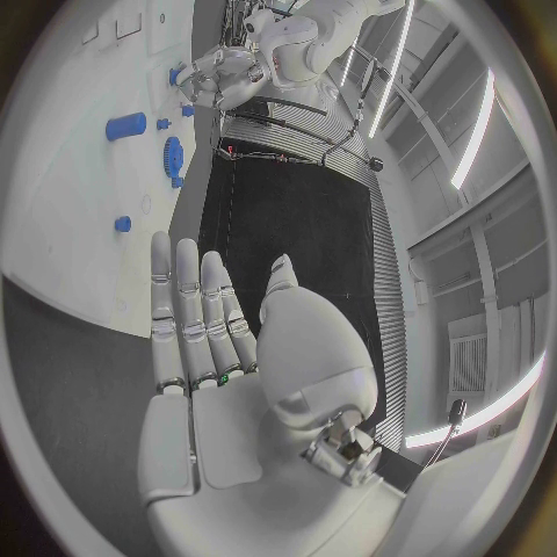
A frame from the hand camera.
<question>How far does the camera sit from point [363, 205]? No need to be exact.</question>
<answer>118 cm</answer>
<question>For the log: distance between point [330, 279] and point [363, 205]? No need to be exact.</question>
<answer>70 cm</answer>
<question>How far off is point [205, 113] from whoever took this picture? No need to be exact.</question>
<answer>37 cm</answer>
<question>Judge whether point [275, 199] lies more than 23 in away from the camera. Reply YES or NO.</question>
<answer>YES</answer>
